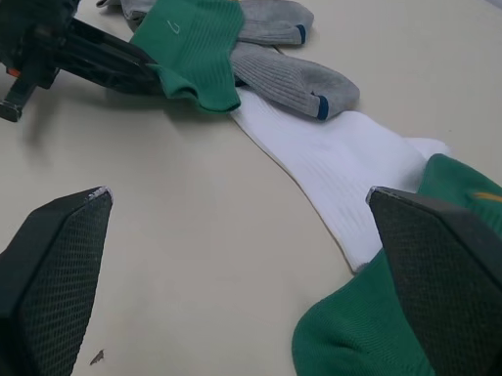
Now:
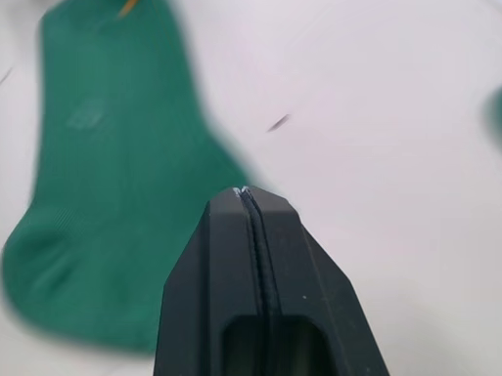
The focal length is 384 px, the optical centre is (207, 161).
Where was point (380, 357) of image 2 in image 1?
on the gripper
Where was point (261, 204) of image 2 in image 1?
on the gripper
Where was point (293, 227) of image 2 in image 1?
on the gripper
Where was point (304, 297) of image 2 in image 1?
on the gripper
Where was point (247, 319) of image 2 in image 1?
on the gripper
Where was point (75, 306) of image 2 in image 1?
out of view
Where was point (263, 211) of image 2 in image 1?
on the gripper
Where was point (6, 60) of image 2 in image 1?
out of view
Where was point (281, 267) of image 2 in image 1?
on the gripper
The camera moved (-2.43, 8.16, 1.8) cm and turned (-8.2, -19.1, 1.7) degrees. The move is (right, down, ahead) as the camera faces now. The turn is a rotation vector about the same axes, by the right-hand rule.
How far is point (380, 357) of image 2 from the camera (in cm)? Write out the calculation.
In image 1: it moves with the camera, so can't triangulate
Estimated depth ≈ 5.6 cm
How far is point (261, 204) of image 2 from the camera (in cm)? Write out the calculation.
In image 1: it moves with the camera, so can't triangulate
Estimated depth ≈ 7.8 cm
